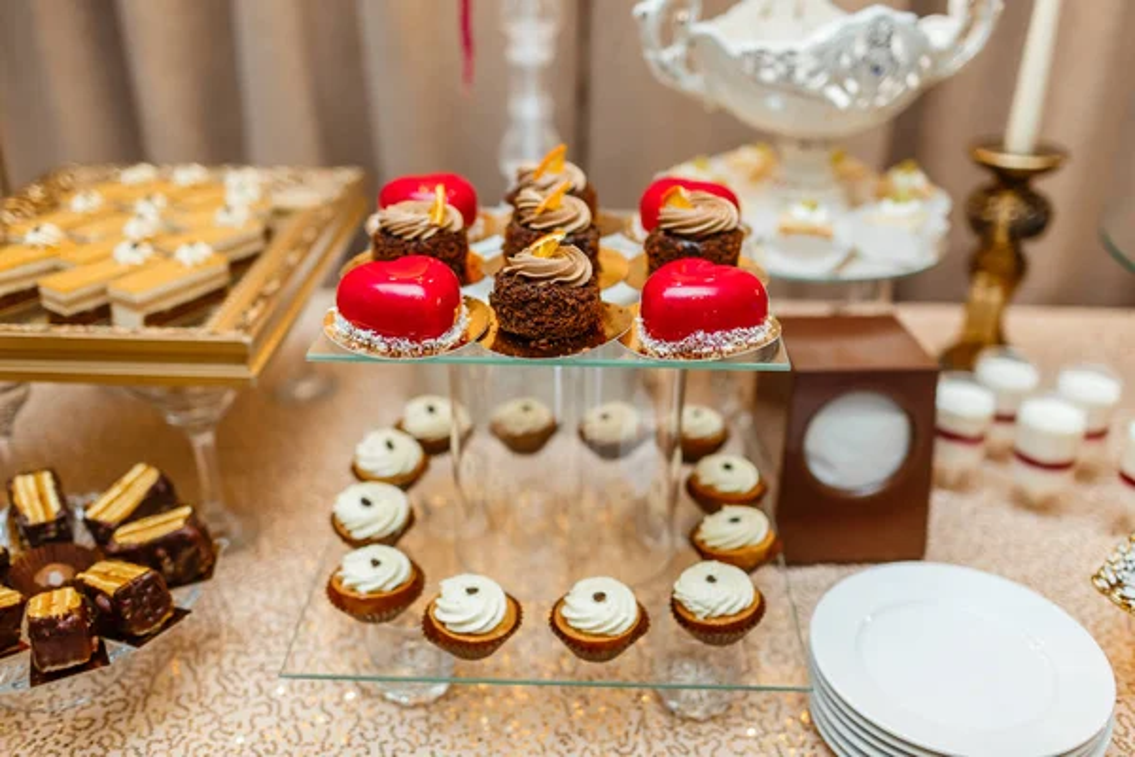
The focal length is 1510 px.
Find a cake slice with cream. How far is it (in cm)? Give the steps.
Pixel: (171, 288)
Endpoints: (110, 313), (227, 264)
Size in pixels = sqrt((227 - 110)^2 + (313 - 264)^2) = 127 px
True size: about 7.8 cm
Distance = focal length * true size / size in pixels = 1510 * 7.8 / 127 = 92.7 cm
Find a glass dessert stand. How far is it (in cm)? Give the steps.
Pixel: (566, 538)
Endpoints: (305, 610), (767, 466)
Size in pixels = sqrt((767 - 305)^2 + (610 - 466)^2) = 484 px
True size: about 30.7 cm
Distance = focal length * true size / size in pixels = 1510 * 30.7 / 484 = 95.8 cm
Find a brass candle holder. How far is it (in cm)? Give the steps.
Pixel: (999, 243)
Endpoints: (967, 369), (1022, 156)
Size in pixels = sqrt((1022 - 967)^2 + (369 - 156)^2) = 220 px
True size: about 15.8 cm
Distance = focal length * true size / size in pixels = 1510 * 15.8 / 220 = 108.4 cm
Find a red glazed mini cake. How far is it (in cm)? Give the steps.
Pixel: (702, 311)
Endpoints: (640, 313), (767, 309)
Size in pixels = sqrt((767 - 640)^2 + (313 - 309)^2) = 127 px
True size: about 6.6 cm
Distance = focal length * true size / size in pixels = 1510 * 6.6 / 127 = 78.5 cm
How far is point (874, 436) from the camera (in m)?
0.941
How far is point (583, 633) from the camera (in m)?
0.820
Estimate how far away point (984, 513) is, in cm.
100.9
